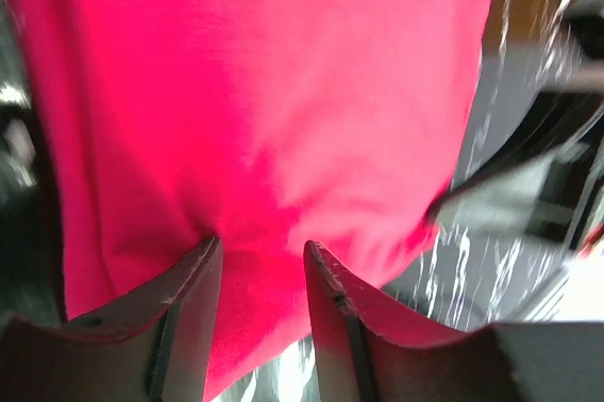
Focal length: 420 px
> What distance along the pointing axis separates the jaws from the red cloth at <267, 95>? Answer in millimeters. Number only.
37
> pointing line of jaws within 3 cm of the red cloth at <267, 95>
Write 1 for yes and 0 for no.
0
